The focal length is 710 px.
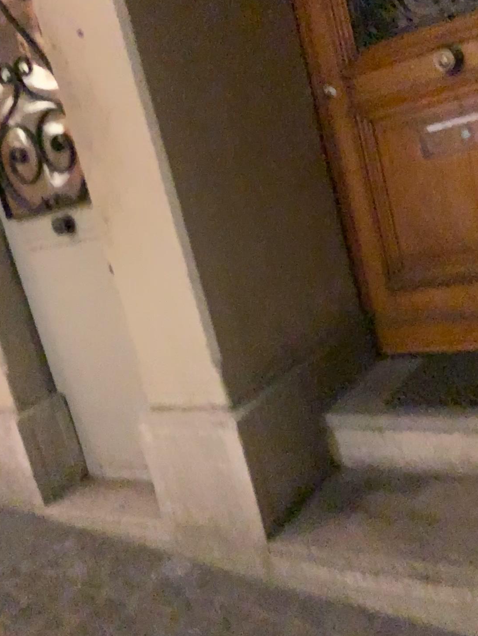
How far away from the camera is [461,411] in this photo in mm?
1903

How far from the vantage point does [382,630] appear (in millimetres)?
1660

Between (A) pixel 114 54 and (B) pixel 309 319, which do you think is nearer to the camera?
(A) pixel 114 54

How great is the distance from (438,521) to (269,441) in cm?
46

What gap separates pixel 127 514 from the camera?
2.29m

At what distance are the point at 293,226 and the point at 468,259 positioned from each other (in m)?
0.55

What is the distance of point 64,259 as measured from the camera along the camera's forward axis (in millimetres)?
2241

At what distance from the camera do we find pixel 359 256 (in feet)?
7.74

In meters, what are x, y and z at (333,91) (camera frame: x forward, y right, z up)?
(2.23, 0.30, 0.73)

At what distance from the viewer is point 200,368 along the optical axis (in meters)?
1.82

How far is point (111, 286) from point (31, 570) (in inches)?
35.4

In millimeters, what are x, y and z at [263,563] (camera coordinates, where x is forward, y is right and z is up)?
(1882, 64, -641)

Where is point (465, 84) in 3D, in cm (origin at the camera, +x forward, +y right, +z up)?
(200, 65, 67)

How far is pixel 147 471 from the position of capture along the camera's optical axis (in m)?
2.19

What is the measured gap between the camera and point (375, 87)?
2.16 m

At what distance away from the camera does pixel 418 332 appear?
2.32 m

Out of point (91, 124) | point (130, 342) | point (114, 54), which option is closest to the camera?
point (114, 54)

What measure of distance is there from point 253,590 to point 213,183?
107 centimetres

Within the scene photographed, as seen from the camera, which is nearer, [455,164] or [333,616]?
[333,616]

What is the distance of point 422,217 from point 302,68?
0.61 metres

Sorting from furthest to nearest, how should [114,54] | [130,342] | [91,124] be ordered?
1. [130,342]
2. [91,124]
3. [114,54]

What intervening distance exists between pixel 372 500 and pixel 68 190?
125cm

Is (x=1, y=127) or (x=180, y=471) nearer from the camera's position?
(x=180, y=471)
